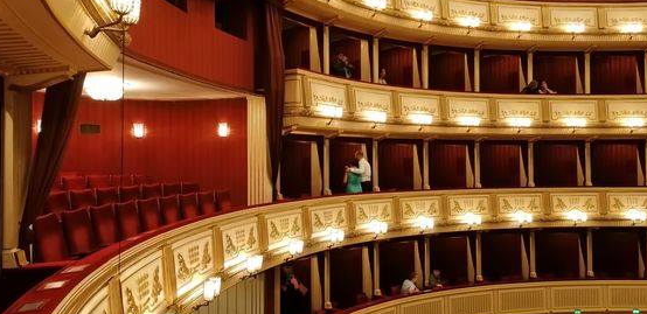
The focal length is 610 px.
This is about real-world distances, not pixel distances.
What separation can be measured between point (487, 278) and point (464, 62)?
15.0 feet

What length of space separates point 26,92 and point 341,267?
747 centimetres

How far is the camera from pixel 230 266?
19.4ft

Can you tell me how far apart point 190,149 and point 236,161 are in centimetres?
78

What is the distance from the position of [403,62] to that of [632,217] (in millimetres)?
5480

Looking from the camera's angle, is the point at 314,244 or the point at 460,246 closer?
the point at 314,244

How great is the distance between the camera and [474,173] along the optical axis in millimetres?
12681

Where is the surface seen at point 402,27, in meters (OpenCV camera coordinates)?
(1.44, -2.37, 11.17)

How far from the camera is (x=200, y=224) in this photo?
16.8ft

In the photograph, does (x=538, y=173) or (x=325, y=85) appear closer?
(x=325, y=85)

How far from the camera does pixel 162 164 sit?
337 inches

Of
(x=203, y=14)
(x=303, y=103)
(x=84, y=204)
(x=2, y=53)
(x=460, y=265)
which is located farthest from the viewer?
(x=460, y=265)

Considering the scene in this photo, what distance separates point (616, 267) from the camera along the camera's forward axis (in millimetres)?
13066

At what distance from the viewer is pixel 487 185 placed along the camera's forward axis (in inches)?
520

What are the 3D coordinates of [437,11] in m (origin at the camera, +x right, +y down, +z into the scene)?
(2.20, -2.82, 11.83)

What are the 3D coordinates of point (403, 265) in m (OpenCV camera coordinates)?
(1.55, 2.10, 11.83)

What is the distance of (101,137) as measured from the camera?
8.34 metres

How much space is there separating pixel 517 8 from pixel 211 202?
27.7ft

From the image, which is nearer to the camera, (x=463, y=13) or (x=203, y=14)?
(x=203, y=14)

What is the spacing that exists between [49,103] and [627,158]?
12390 millimetres

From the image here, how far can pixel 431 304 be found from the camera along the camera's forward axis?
10.7 m

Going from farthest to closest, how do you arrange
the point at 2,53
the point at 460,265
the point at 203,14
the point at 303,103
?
1. the point at 460,265
2. the point at 303,103
3. the point at 203,14
4. the point at 2,53

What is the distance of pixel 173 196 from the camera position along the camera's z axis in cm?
603
